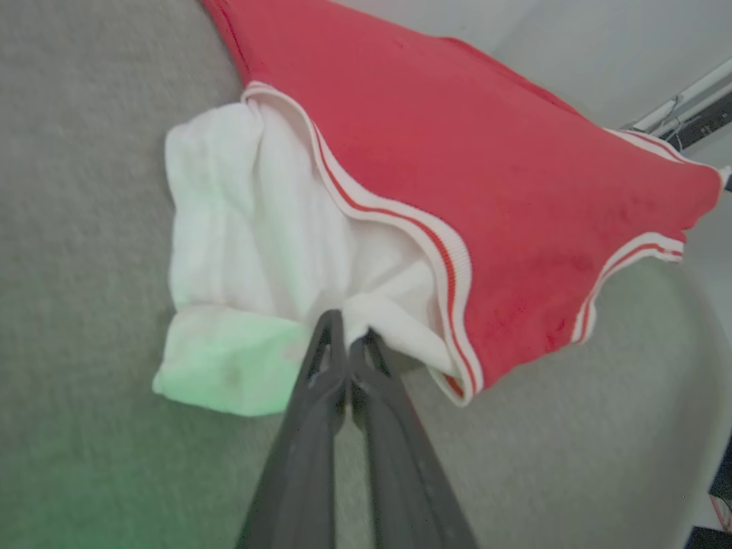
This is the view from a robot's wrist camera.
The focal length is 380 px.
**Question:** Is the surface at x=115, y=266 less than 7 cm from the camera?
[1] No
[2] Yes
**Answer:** 1

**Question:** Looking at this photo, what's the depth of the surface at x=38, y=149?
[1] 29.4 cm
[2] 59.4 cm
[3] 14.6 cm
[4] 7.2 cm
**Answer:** 3

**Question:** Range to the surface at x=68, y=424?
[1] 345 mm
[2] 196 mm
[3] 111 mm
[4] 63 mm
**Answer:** 3

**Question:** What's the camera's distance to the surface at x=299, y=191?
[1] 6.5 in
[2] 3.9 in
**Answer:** 1

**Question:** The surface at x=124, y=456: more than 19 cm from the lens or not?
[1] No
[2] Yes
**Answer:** 1

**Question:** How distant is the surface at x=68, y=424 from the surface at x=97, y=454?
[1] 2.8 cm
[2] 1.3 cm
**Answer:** 2

